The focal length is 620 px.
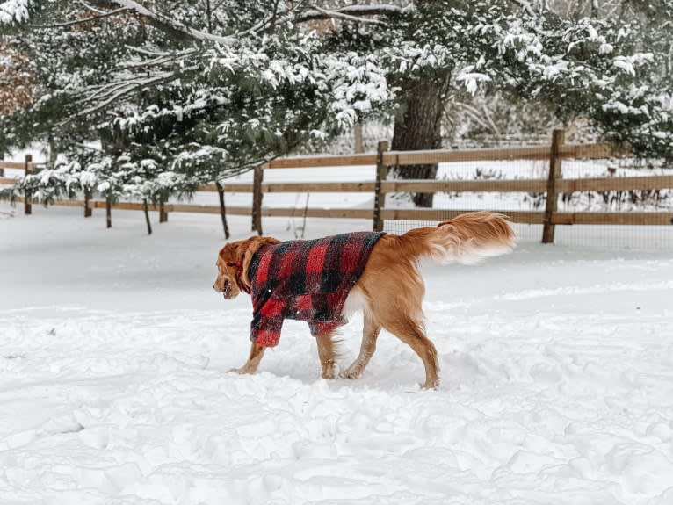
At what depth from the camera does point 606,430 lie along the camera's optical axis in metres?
2.53

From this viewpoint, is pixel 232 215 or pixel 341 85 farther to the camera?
pixel 232 215

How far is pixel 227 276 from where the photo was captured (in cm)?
427

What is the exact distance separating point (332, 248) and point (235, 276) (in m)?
0.90

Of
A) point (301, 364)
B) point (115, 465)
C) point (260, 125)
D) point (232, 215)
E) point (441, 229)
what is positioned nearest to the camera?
point (115, 465)

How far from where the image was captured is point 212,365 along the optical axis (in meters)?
4.29

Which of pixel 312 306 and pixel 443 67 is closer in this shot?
pixel 312 306

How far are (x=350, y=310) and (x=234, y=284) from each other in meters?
1.02

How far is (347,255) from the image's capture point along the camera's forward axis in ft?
11.8

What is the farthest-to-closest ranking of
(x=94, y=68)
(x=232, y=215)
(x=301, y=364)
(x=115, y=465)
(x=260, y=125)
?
1. (x=232, y=215)
2. (x=94, y=68)
3. (x=260, y=125)
4. (x=301, y=364)
5. (x=115, y=465)

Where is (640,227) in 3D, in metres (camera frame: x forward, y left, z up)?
(8.60, -4.24, 0.34)

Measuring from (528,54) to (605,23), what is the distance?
1.25 m

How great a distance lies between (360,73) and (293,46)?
2.99 ft

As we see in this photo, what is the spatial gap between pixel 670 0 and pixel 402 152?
395 centimetres

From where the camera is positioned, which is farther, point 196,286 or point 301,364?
point 196,286

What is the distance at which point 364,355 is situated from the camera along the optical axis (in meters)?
4.02

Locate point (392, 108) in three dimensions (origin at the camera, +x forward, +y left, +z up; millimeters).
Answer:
(7371, -667, 1723)

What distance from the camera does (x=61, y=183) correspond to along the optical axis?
808 cm

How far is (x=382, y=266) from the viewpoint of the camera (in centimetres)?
352

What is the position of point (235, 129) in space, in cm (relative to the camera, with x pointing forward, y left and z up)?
(728, 119, 145)

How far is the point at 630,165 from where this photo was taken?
9.14 m

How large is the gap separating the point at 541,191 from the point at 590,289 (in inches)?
94.1

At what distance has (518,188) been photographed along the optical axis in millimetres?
8344
